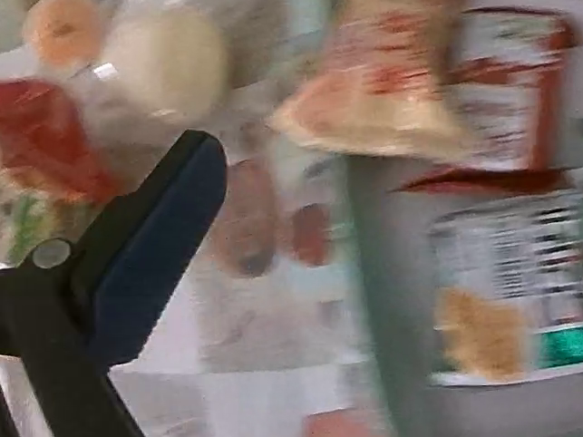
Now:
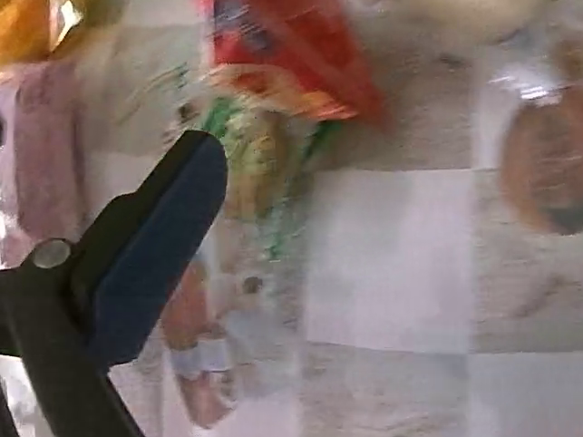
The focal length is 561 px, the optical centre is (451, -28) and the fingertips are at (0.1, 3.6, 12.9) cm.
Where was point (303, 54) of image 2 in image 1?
[40, 157]
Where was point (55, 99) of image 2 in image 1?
out of view
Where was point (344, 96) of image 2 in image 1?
[76, 185]
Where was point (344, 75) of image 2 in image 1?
[74, 169]
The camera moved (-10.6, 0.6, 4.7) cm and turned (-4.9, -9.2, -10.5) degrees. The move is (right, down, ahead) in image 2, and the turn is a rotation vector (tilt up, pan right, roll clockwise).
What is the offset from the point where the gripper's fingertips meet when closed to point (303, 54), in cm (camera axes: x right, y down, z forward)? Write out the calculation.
Match in image 1: (40, 157)
Lens distortion: too large to triangulate
Depth: about 15.8 cm
Right of the camera: about -4.3 cm
Down from the camera: about 2.4 cm
Offset = (right, down, depth) - fingertips = (-4.3, 2.4, 15.8) - (0.1, 3.6, 12.9) = (-4.4, -1.2, 2.9) cm
Is that point where the fingertips would close? no
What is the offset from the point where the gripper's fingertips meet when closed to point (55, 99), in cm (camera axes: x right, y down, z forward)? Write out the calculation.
Match in image 1: out of view, so can't triangulate
Depth: about 20.8 cm
Right of the camera: about -18.4 cm
Down from the camera: about 5.9 cm
Offset = (right, down, depth) - fingertips = (-18.4, 5.9, 20.8) - (0.1, 3.6, 12.9) = (-18.5, 2.3, 7.9) cm
Is that point where the fingertips would close? no
